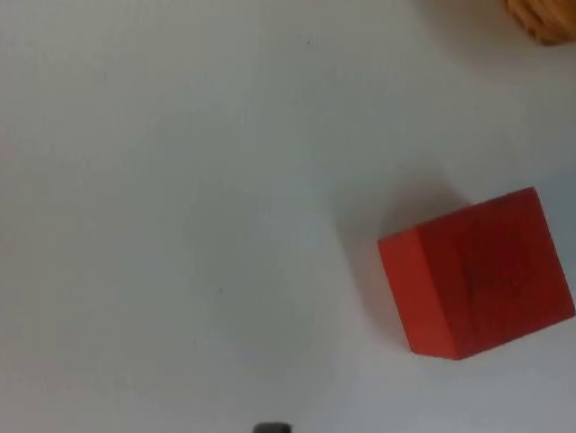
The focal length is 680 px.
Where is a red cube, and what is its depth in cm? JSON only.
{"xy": [476, 276], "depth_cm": 24.0}
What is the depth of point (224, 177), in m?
0.277
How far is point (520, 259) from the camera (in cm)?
24.4
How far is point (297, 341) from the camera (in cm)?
27.7
